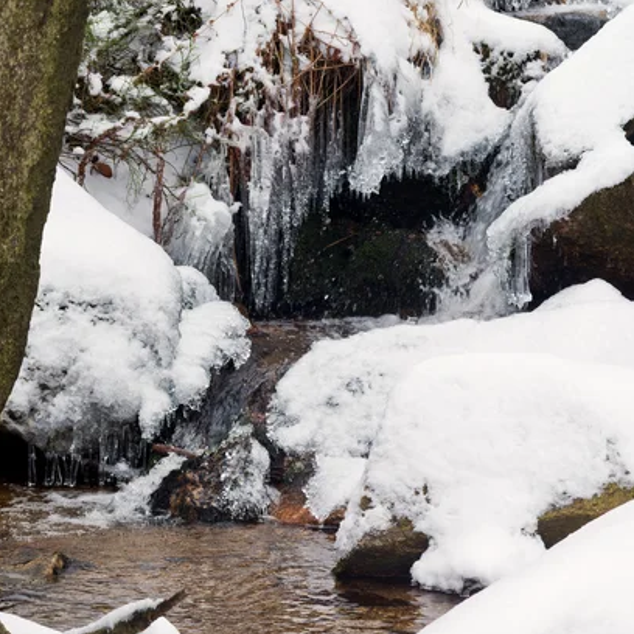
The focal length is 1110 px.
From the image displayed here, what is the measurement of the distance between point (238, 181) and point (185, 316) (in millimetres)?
1635

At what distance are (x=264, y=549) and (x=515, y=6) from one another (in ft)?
21.5

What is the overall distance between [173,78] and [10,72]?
6426 millimetres

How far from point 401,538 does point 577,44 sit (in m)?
6.22

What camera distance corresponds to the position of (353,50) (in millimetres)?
8202

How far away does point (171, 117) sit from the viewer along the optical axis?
308 inches

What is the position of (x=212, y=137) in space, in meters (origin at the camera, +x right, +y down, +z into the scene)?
(-0.76, -1.30, 8.04)

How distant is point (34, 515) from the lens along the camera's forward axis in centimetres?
545

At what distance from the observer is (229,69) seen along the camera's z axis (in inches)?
324

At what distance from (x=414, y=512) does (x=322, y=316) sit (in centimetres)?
416

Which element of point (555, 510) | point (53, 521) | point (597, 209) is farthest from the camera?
point (597, 209)

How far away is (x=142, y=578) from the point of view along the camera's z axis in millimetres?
4434

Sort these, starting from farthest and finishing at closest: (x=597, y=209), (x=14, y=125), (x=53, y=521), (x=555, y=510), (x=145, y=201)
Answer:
(x=145, y=201)
(x=597, y=209)
(x=53, y=521)
(x=555, y=510)
(x=14, y=125)

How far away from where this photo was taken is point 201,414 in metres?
6.51

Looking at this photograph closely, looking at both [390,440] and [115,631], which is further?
[390,440]

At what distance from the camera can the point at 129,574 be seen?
4.50m

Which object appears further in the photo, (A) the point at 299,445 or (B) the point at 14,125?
(A) the point at 299,445

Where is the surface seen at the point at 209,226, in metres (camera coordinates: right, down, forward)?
(-0.76, -0.64, 7.84)

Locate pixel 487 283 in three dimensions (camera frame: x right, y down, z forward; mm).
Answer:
(1247, -245, 8136)

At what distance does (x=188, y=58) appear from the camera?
8213 mm

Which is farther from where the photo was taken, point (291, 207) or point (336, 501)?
point (291, 207)

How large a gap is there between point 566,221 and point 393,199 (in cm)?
178

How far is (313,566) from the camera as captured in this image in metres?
4.74
